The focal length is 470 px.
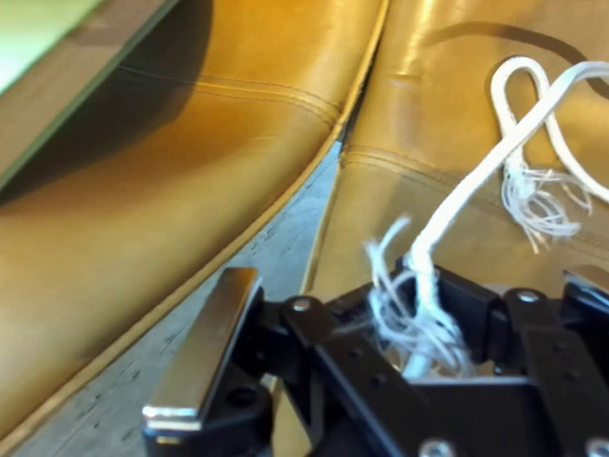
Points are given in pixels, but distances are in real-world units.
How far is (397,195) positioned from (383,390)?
20.1cm

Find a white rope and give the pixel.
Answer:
[497,159]

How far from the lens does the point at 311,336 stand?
0.358 ft

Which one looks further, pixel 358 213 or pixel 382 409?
pixel 358 213

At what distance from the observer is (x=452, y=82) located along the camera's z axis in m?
0.270

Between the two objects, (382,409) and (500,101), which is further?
(500,101)

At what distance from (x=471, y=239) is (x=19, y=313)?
223 millimetres

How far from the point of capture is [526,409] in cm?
8.3

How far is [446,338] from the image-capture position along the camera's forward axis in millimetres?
137

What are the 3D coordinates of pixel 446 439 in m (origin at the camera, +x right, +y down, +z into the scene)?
(0.022, 0.032, 0.070)

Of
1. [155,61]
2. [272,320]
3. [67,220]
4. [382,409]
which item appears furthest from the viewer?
[155,61]

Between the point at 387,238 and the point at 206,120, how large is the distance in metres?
0.130

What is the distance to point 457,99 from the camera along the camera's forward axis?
27.2 centimetres

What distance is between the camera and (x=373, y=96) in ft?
0.929

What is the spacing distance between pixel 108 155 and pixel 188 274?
0.095 meters

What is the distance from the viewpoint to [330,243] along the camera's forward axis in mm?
259

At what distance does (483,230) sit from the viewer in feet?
0.890

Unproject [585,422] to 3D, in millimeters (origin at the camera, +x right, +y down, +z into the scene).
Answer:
(45, 31, 72)
